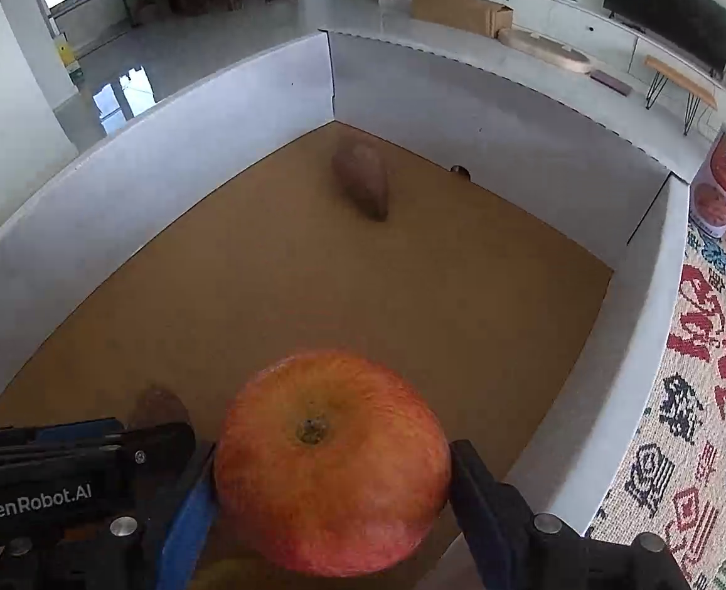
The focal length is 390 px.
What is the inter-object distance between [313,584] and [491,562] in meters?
0.121

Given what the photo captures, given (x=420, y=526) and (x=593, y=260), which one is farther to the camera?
(x=593, y=260)

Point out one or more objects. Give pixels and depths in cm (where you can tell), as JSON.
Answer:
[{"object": "sweet potato", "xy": [361, 179], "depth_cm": 26.7}, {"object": "white-walled cardboard box", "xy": [550, 423]}, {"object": "red apple", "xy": [331, 462], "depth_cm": 8.0}]

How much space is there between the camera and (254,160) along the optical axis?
0.316m

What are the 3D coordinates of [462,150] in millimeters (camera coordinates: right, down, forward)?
(79, -115, 285)

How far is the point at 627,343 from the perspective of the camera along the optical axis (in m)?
0.112

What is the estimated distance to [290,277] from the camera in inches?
9.63

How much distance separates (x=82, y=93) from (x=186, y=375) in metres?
3.315

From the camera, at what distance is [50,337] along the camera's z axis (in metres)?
0.224

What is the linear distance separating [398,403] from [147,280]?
9.00 inches

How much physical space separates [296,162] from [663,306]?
0.287 m

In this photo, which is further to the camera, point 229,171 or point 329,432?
point 229,171

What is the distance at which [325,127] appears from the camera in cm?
34.9

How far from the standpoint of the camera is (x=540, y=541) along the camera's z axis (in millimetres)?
62

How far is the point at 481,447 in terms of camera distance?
18.2 cm

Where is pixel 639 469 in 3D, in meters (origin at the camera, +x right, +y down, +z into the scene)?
(0.169, 0.095, 0.170)

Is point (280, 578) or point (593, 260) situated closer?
point (280, 578)

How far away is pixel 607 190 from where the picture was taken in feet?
0.713
